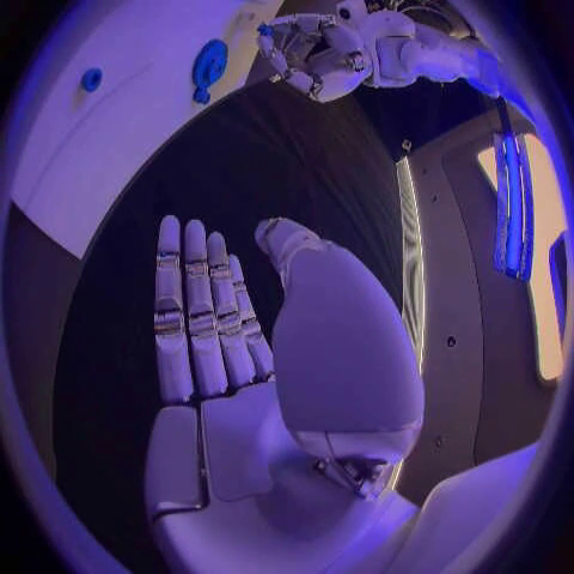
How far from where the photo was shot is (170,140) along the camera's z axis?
16.3cm

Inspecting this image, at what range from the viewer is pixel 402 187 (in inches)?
70.59

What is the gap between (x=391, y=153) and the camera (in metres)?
1.845

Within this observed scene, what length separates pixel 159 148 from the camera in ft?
0.498

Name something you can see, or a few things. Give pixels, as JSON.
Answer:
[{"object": "blue disc", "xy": [209, 66]}]

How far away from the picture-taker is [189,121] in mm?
176

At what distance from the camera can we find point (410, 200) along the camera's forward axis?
66.21 inches
